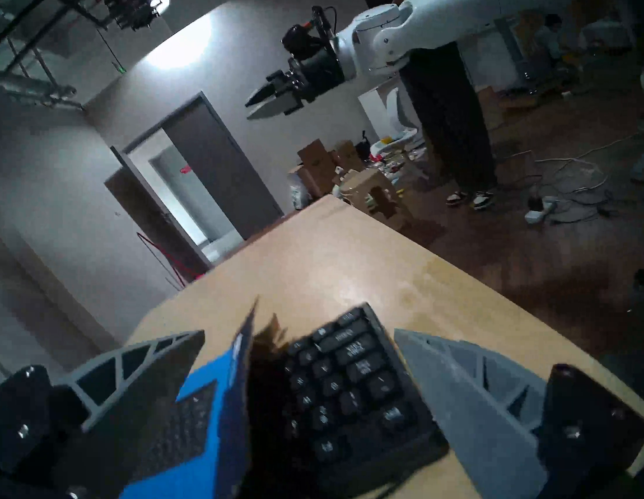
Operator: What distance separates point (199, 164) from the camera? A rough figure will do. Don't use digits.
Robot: thirteen feet
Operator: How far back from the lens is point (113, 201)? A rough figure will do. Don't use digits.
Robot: ten feet
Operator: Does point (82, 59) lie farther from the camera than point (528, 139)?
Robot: yes
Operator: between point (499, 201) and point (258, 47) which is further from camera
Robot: point (258, 47)
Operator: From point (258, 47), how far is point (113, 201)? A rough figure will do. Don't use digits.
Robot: nine feet
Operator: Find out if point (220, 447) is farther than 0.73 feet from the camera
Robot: no
